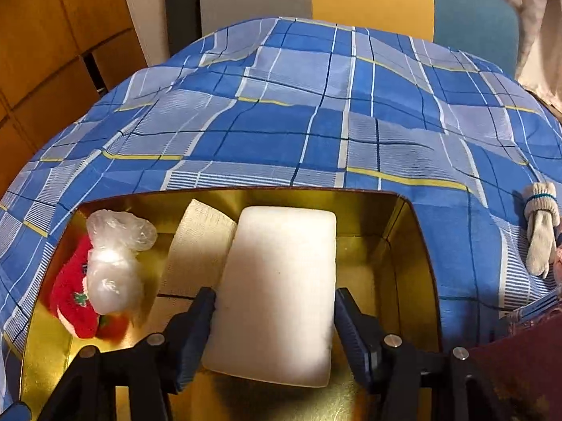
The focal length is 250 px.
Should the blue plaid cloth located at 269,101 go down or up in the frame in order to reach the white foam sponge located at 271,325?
down
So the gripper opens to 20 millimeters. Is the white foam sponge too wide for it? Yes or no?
yes
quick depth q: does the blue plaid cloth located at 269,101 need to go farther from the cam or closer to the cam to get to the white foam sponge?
closer
